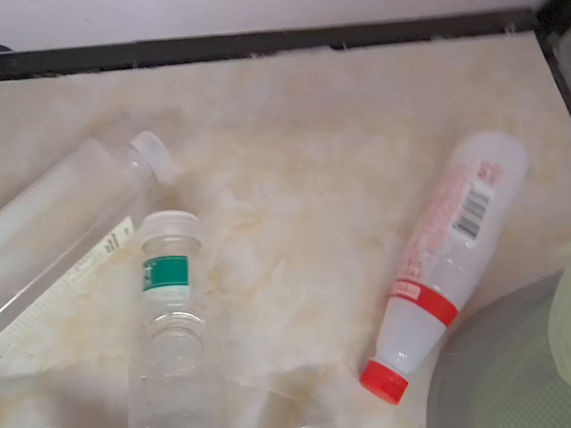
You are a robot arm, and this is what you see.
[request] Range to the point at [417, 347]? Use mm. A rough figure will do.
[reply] 330
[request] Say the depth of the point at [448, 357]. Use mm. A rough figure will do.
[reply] 362
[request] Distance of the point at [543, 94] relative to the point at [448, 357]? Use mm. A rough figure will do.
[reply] 270
